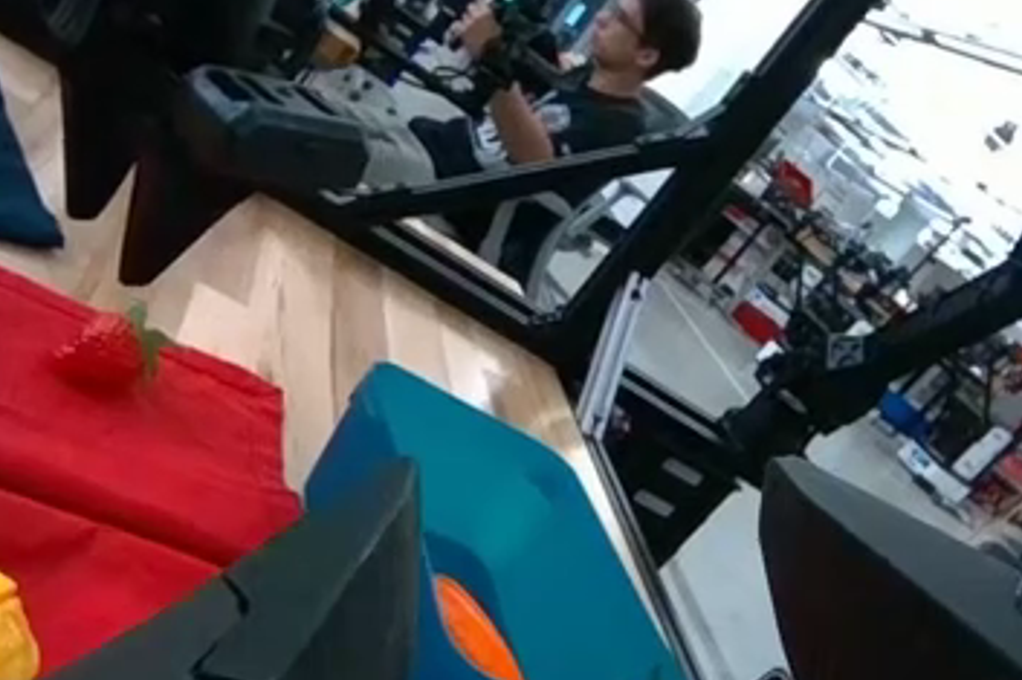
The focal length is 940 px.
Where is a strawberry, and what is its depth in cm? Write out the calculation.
Position in the image: (102, 360)
Opposite edges: (70, 383), (149, 329)
Apparent size = √((149 − 70)² + (383 − 329)²) = 96 px
Physical size ≈ 3.8 cm
Distance = focal length × physical size ÷ apparent size = 940 × 3.8 ÷ 96 = 37.2 cm
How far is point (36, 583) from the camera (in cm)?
29.1
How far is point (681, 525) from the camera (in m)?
0.939
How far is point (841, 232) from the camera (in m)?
4.242
